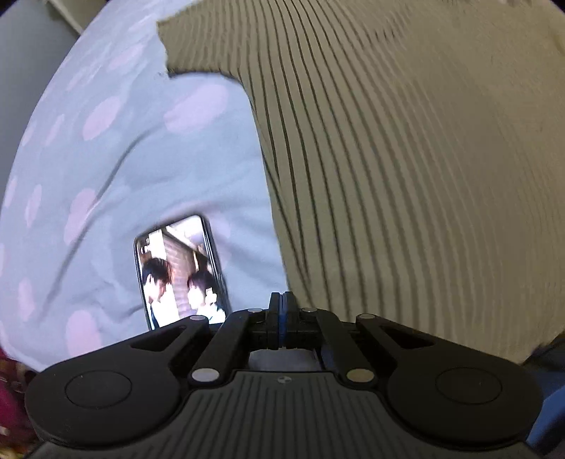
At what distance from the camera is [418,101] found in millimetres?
200

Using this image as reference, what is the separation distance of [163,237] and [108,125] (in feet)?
0.651

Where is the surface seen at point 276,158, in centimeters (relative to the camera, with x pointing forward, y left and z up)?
(20.0, 1.0, 5.9)

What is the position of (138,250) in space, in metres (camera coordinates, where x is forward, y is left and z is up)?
(0.198, 0.129, -0.015)

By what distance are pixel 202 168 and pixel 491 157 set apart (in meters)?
0.260

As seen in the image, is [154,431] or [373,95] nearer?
[154,431]

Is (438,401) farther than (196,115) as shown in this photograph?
No

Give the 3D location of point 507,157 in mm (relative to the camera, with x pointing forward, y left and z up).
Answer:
(176, -207, 72)

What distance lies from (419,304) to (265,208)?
0.433 ft

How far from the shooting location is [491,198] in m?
0.171

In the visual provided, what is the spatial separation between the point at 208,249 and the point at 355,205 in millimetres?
113

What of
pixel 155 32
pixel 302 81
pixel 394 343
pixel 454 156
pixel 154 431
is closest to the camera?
pixel 154 431

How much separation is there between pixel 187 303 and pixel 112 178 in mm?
165

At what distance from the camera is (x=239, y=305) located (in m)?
0.179

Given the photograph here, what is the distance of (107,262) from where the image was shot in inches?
8.14

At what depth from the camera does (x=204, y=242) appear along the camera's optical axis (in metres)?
0.192

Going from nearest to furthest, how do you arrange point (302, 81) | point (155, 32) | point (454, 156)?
point (454, 156)
point (302, 81)
point (155, 32)

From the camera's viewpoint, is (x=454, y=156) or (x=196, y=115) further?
(x=196, y=115)

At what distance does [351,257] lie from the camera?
17.6 cm

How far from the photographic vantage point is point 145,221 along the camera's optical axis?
0.690 ft

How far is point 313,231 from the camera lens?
0.183m

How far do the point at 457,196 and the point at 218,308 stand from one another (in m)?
0.201

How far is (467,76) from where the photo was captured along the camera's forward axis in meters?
0.204
